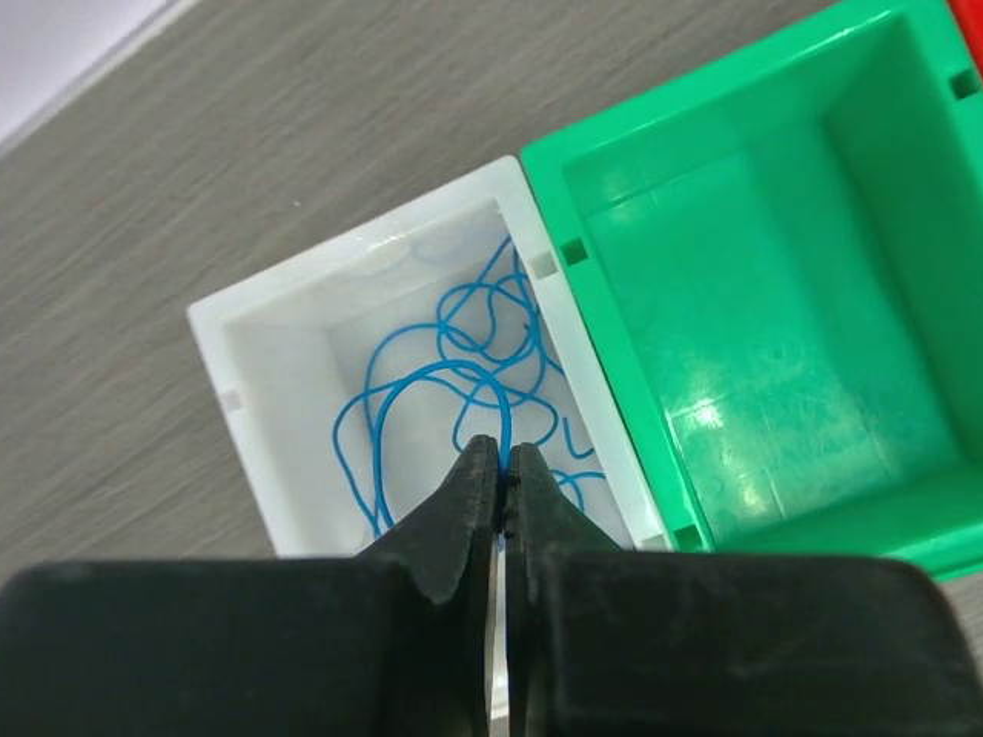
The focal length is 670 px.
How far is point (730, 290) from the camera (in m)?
0.260
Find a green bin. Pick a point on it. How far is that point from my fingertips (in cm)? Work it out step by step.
Where the fingertips would meet: pixel (498, 452), depth ≈ 14.9 cm
Green bin: pixel (860, 376), depth ≈ 25.2 cm
Forward = object depth − fingertip depth = 25.2 − 14.9 = 10.3 cm
Right of the fingertips ≈ 13.6 cm
Down from the fingertips ≈ -1.6 cm
Straight-line distance = √(forward² + right² + down²) = √(10.3² + 13.6² + (-1.6)²) = 17.1 cm
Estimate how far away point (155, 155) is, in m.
0.308
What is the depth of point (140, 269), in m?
0.311
